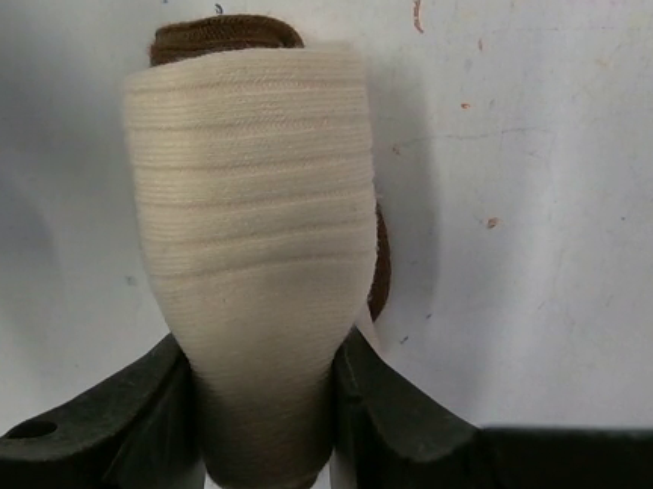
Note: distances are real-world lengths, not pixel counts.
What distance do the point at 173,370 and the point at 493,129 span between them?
0.08 metres

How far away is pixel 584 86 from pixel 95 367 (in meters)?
0.16

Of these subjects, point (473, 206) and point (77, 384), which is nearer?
point (473, 206)

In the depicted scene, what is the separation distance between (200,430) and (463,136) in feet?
0.27

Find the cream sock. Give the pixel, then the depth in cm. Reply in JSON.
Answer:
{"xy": [250, 190], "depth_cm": 9.7}

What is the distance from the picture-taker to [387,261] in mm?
148

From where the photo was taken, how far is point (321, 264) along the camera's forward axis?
0.338 feet

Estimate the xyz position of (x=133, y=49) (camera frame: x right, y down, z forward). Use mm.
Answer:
(-46, -47, 139)

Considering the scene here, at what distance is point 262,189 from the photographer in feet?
0.32

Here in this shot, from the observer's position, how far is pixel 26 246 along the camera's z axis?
0.17m

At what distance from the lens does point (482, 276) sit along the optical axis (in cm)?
14.4

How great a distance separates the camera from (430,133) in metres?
0.13

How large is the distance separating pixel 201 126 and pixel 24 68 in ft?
0.27

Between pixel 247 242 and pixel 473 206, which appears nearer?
pixel 247 242

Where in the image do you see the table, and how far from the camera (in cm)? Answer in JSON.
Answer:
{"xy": [582, 115], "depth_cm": 12.3}

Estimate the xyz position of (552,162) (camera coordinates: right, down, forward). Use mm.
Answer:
(48, -17, 129)

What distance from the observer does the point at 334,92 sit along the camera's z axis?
0.10 m

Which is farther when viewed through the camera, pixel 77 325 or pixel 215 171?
pixel 77 325

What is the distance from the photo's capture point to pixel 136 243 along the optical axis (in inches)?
6.45
